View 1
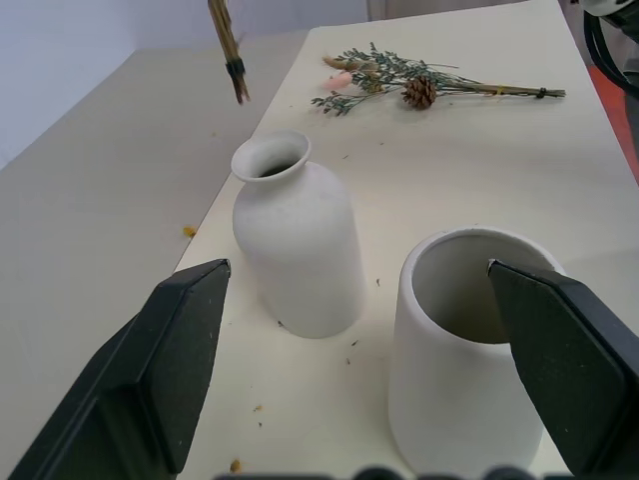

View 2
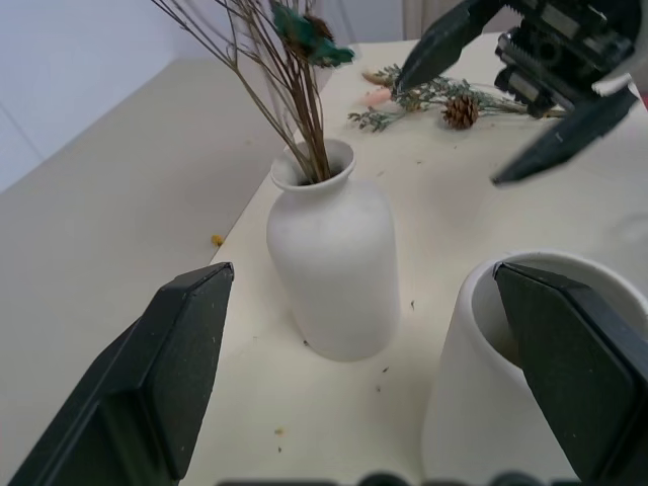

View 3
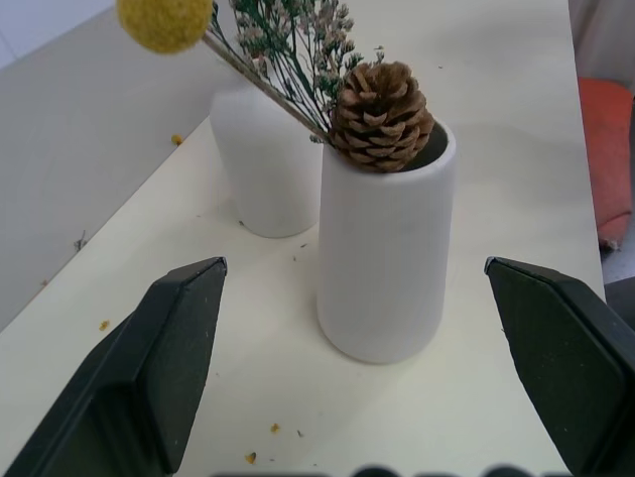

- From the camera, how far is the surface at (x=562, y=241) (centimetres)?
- 28.9 centimetres from the camera.
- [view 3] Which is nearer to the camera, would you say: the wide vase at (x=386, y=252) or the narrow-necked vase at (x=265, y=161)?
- That would be the wide vase.
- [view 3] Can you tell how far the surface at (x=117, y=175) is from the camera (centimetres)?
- Looks like 38.9 centimetres.
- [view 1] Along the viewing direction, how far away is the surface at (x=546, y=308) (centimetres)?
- Estimated at 7.7 centimetres.
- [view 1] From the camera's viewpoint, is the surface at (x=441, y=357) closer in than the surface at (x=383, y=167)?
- Yep
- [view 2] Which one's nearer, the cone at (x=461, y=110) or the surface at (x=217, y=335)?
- Pretty sure it's the surface at (x=217, y=335).
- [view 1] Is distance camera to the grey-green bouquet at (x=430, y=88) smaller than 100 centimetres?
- Yep
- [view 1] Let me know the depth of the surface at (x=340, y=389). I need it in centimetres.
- Its depth is about 26.4 centimetres.
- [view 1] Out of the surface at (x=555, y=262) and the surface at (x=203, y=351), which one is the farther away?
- The surface at (x=555, y=262), by depth.
